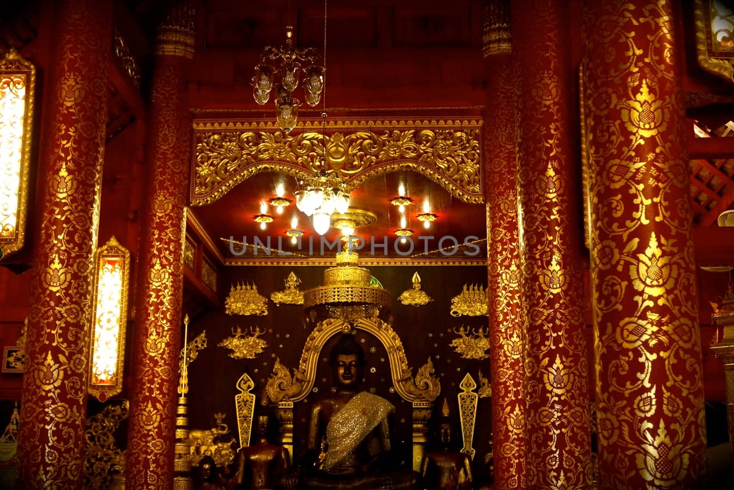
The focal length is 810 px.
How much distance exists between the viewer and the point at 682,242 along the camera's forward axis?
2870 mm

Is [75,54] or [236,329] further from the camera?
[236,329]

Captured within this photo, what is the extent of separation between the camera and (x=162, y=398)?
6498mm

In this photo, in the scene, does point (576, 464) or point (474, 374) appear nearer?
point (576, 464)

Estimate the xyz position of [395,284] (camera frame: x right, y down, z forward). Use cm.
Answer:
(39, 54, 1101)

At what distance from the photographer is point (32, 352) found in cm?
463

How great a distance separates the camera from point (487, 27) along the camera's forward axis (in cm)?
707

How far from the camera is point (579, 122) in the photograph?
5.16 meters

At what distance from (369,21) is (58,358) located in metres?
4.23

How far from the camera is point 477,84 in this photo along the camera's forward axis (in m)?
7.14

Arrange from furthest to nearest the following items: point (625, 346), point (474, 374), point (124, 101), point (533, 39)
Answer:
point (474, 374), point (124, 101), point (533, 39), point (625, 346)

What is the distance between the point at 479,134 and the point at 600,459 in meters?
4.53

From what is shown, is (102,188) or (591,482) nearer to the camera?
(591,482)

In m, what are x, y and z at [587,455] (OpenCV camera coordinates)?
(1.23, 1.18, 4.59)

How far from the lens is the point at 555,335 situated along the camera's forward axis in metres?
4.74

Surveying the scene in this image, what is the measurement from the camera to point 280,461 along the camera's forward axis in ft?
31.0

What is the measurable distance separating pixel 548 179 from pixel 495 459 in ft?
8.52

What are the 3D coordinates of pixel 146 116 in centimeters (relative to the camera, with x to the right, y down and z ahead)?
(-196, -114, 719)

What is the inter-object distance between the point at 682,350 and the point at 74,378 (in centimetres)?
334

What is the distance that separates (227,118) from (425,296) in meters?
4.60

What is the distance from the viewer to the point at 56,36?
5.22 metres

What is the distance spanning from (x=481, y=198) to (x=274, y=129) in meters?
1.91

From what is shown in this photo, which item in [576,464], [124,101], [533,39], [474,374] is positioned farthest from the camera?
[474,374]
